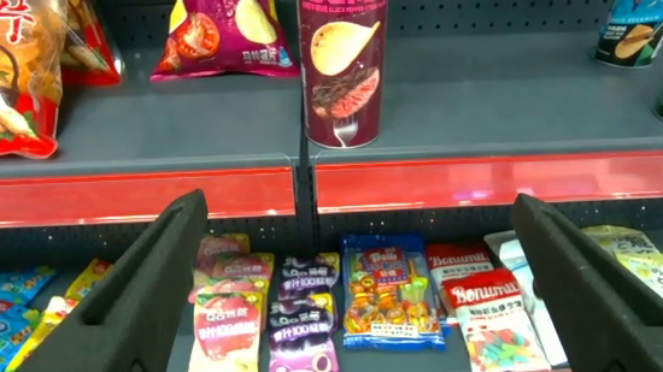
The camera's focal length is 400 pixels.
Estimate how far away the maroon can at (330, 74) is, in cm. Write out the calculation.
Actual size ≈ 6.1 cm
Opposite edges: (303, 74), (382, 74)
Size in the image = 382 - 303 = 79 px
Depth = focal length * actual size / size in the image = 400 * 6.1 / 79 = 30.9 cm
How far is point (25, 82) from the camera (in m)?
0.343
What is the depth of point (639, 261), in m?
0.746
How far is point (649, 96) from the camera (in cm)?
39.0
